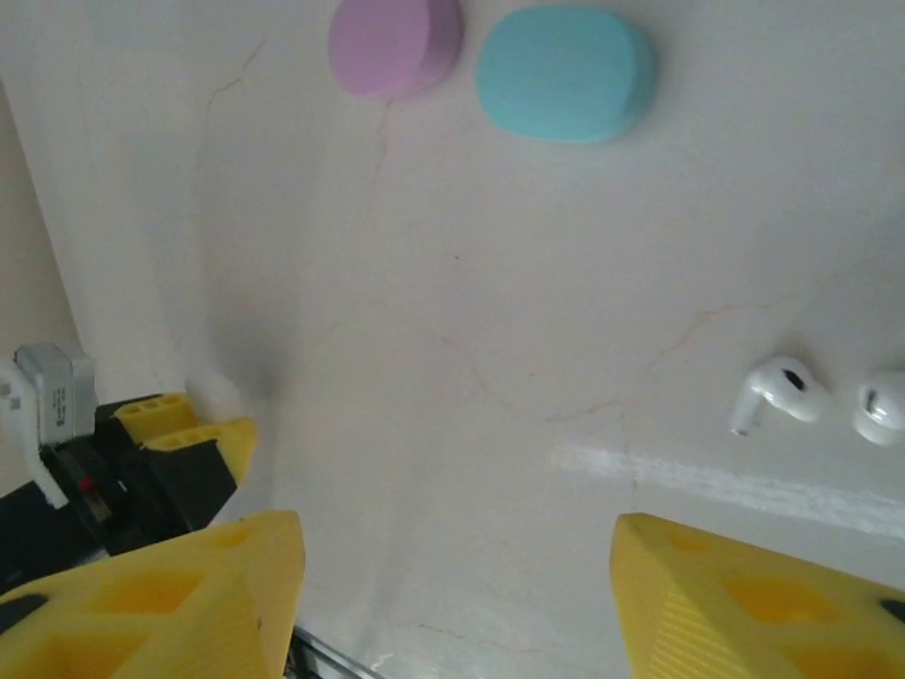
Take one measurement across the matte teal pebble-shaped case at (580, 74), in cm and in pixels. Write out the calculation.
True span ≈ 6.0 cm
Opposite edges: (477, 74), (656, 74)
Span in the image = 656 − 477 = 179 px
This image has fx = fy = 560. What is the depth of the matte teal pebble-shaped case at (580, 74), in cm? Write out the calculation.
Depth = focal length × true span ÷ span in the image = 560 × 6.0 ÷ 179 = 18.8 cm
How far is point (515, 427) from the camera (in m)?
0.26
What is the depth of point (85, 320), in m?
0.61
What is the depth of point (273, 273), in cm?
35.3
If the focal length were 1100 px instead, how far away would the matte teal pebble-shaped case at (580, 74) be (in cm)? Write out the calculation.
Depth = focal length × true span ÷ span in the image = 1100 × 6.0 ÷ 179 = 36.9 cm
